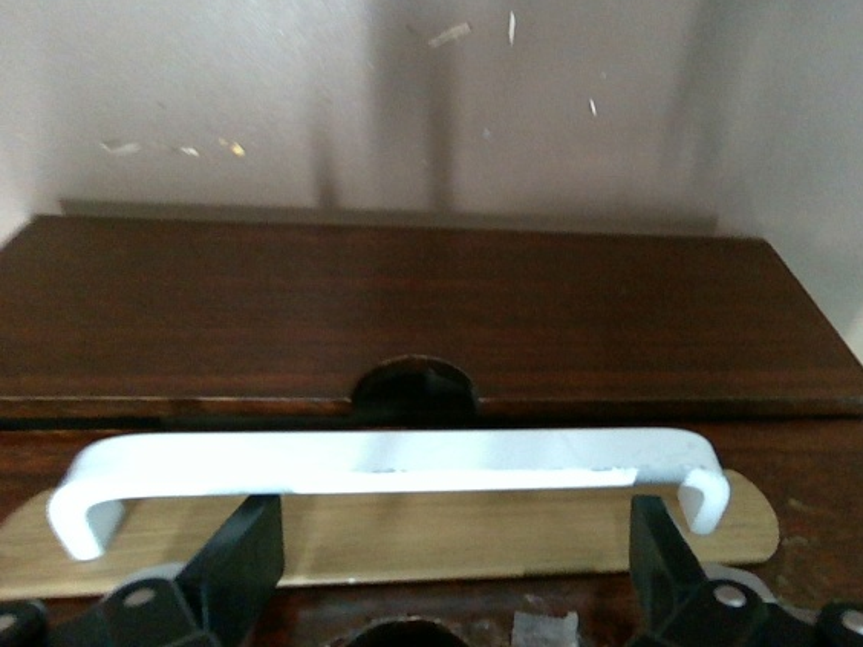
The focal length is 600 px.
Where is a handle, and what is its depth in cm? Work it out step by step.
Pixel: (150, 464)
Endpoints: (48, 499), (721, 471)
Apparent size = √((721 − 48)² + (499 − 471)²) = 674 px
Physical size ≈ 15.8 cm
Depth = focal length × physical size ÷ apparent size = 600 × 15.8 ÷ 674 = 14.1 cm
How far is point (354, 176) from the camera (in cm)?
25.7
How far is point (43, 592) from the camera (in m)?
0.138
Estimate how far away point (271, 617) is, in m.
0.139
